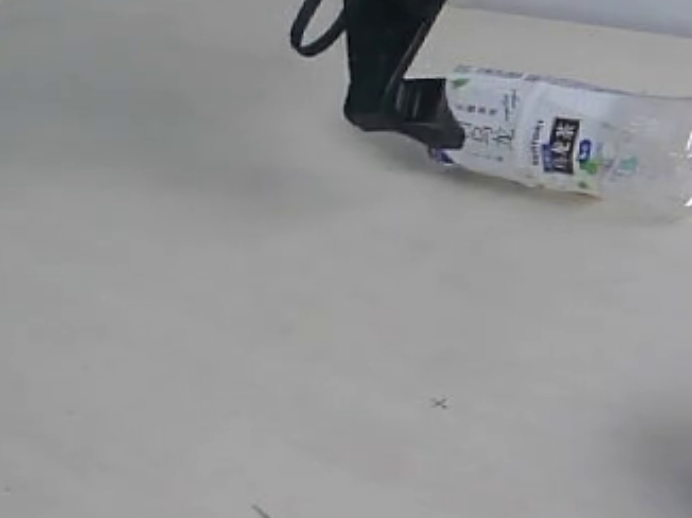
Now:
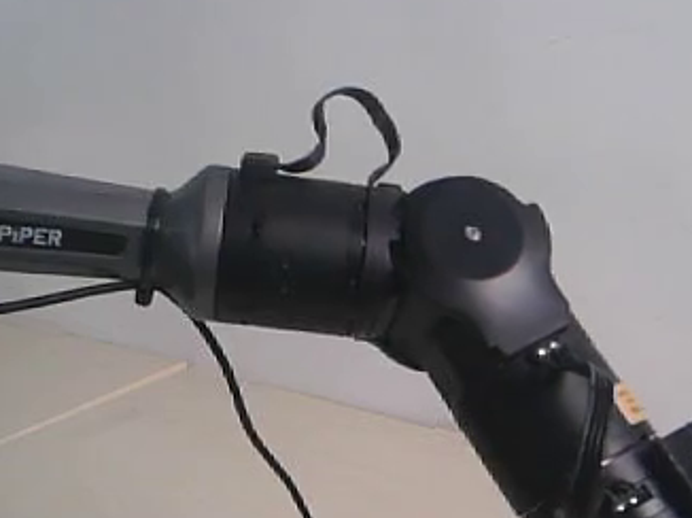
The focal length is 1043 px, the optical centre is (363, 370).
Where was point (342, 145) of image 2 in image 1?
out of view
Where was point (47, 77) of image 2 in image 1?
out of view
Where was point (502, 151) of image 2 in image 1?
out of view
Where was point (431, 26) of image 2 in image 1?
out of view
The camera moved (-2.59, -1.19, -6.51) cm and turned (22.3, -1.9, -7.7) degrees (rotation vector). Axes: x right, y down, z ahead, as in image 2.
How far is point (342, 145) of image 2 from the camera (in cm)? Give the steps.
Same point in image 1: out of view, so can't triangulate
Depth by eye ~ 87.8 cm
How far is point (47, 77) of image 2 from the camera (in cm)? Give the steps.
Same point in image 1: out of view, so can't triangulate
Depth by eye ~ 105.3 cm
